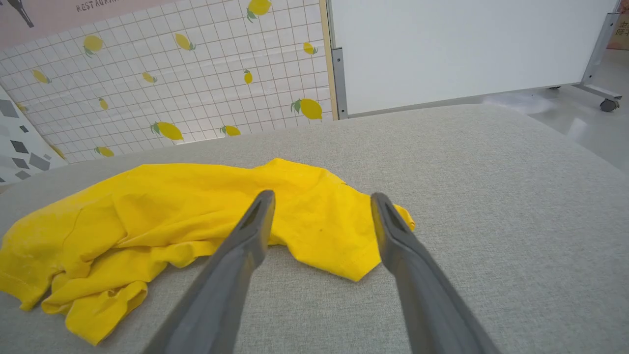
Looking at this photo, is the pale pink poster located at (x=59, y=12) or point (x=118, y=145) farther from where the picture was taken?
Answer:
The farther one is point (x=118, y=145).
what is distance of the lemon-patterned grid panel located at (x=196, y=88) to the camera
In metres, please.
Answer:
Roughly 0.873 metres from the viewpoint.
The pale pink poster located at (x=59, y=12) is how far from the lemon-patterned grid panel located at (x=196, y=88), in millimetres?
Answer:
I'd say 462 millimetres.
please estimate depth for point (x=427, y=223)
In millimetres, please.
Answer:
I'd say 218 millimetres.
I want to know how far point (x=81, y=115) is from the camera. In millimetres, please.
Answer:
That's 921 millimetres.
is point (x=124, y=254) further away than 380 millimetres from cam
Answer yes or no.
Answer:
no
